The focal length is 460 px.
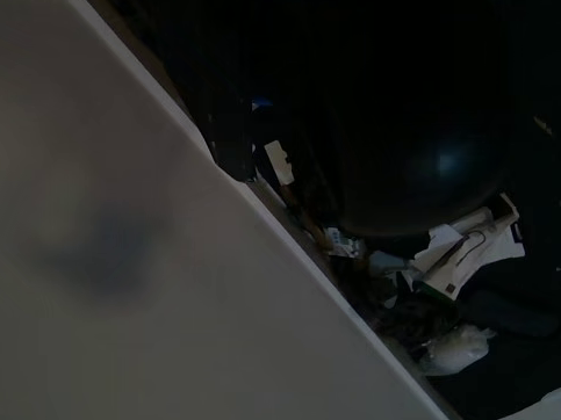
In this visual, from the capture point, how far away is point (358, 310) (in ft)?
2.323

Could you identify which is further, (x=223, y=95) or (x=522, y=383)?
(x=522, y=383)

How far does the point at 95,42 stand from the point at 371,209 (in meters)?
0.509

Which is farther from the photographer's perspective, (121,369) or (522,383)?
(522,383)

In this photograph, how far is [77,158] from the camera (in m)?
0.343

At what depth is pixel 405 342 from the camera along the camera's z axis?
2.571 feet

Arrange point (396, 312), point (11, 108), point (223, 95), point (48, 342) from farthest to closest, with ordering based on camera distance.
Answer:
point (396, 312)
point (11, 108)
point (48, 342)
point (223, 95)

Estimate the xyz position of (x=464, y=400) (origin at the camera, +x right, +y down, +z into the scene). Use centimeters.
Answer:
(34.3, 35.8, 85.7)

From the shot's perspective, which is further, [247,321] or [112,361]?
[247,321]

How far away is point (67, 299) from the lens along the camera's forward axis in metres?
0.252

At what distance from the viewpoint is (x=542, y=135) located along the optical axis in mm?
689

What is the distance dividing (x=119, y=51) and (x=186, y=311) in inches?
13.81

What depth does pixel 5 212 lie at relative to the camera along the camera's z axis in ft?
0.836

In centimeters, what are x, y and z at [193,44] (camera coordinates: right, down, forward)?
(-1.6, -2.9, 8.2)

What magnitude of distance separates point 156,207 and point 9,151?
13.1 centimetres

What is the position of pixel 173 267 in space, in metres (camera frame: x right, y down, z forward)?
(-0.086, 0.046, 0.360)

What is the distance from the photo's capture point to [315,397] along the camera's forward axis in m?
0.432

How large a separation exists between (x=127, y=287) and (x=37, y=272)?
0.211 feet

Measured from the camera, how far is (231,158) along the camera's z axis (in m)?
0.100

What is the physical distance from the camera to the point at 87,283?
0.889 feet

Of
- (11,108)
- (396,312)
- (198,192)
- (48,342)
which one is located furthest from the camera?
(396,312)

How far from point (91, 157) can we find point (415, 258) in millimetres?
528

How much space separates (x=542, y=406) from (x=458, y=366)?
23.9 cm
